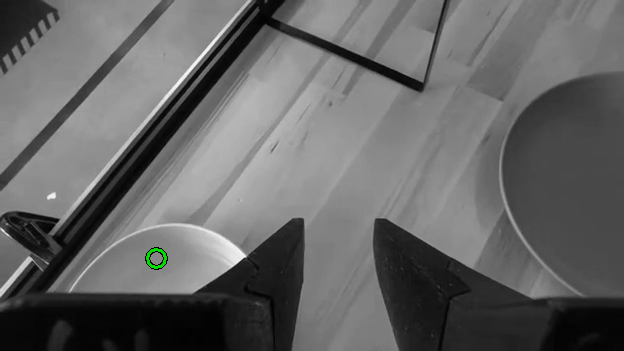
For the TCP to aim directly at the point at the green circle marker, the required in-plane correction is 16.3 cm to the left and 12.2 cm down.
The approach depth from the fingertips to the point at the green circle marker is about 16.2 cm.
